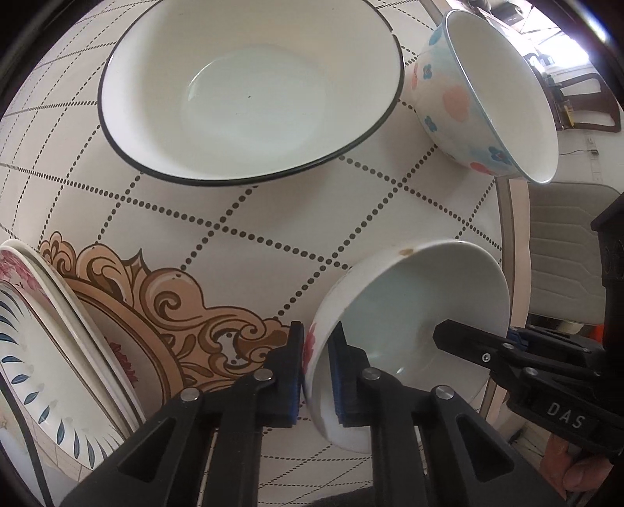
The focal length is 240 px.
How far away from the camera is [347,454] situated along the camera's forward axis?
0.166 m

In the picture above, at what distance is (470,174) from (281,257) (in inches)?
5.72

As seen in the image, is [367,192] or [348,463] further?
[348,463]

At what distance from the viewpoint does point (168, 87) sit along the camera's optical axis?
0.091 meters

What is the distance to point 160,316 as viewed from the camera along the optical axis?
11.5 centimetres

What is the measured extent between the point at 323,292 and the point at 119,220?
0.125 m

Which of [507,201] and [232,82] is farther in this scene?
[507,201]

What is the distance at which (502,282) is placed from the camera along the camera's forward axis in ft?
0.308

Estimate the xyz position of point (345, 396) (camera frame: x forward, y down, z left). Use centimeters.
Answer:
(7.0, 4.3, -1.1)

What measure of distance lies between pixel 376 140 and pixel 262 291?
10.6 centimetres

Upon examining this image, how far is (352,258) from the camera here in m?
0.131

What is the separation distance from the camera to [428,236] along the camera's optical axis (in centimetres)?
13.9

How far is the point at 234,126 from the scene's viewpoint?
105mm

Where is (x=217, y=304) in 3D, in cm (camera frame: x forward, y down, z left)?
(12.1, 2.1, 5.2)

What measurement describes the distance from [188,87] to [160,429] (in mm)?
159

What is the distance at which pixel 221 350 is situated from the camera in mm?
126

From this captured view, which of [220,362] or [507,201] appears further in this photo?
[507,201]

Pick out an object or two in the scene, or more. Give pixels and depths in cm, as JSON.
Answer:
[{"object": "floral bowl", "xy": [487, 101], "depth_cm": 12.8}, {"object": "black-rimmed white bowl", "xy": [249, 89], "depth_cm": 10.2}]
